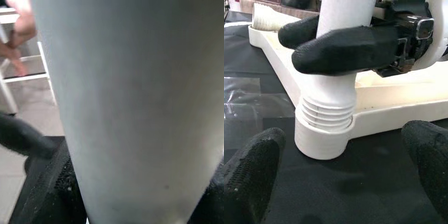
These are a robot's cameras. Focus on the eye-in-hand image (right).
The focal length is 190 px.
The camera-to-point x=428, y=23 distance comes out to 11.8 cm.
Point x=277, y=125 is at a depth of 22.8 cm.
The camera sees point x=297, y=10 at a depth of 108.5 cm.
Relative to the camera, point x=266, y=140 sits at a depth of 8.2 cm.
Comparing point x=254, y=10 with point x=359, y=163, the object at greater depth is point x=254, y=10.
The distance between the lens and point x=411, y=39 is 12.4 cm.
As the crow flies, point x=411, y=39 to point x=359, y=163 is 13.4 cm.
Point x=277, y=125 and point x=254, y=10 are 29.9 cm apart.
